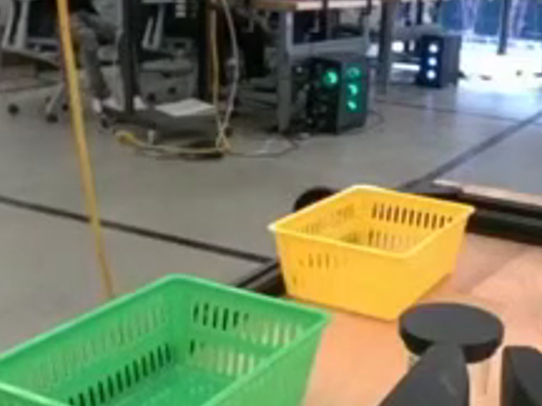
How far is the spot at (53, 126) from the spot at (48, 249)? I need it in feet. Round it. Leave out the unit. -> 6
How far is the spot at (121, 11) from the spot at (377, 229)? I need it in feet. Round it. Leave out the unit. -> 13
How far is the spot at (184, 394) from the spot at (114, 68)? I need it in feet. Round it. Leave out the unit. -> 14
